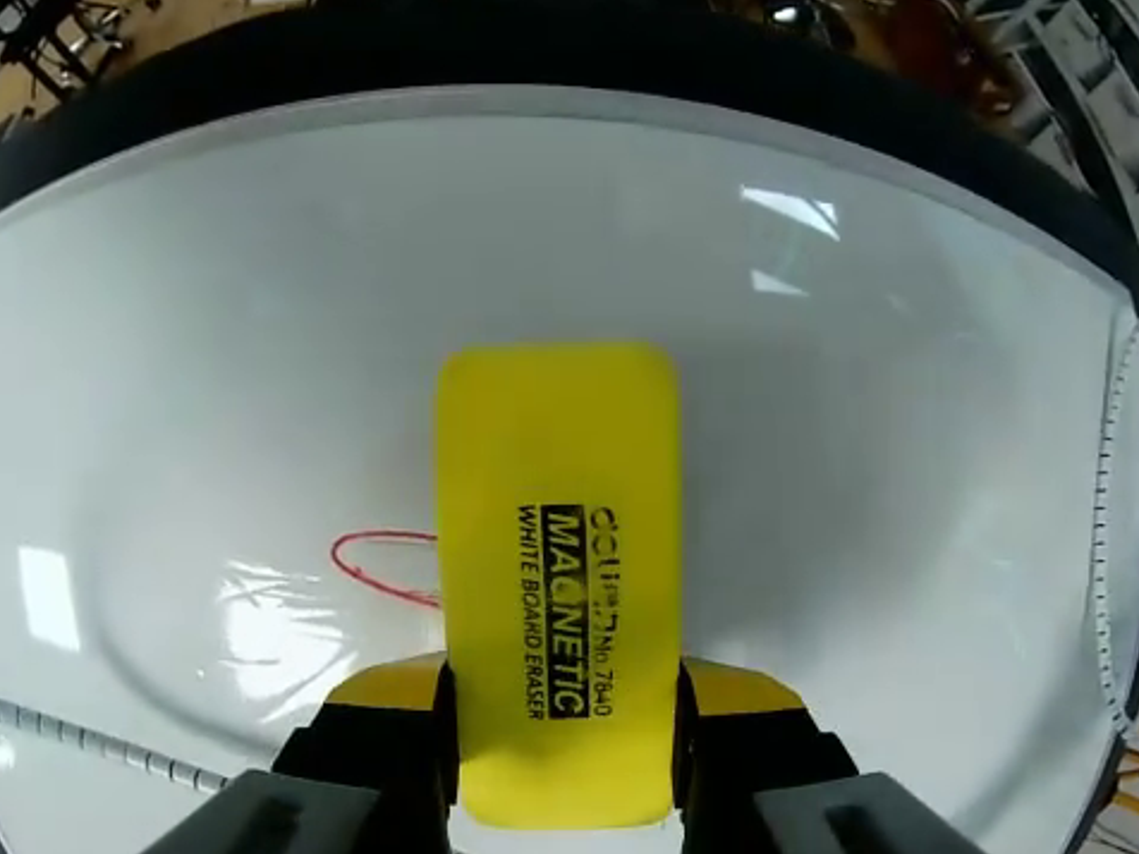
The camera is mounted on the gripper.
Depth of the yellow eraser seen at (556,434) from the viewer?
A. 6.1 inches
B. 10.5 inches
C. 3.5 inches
C
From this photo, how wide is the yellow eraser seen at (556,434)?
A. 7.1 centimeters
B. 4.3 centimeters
B
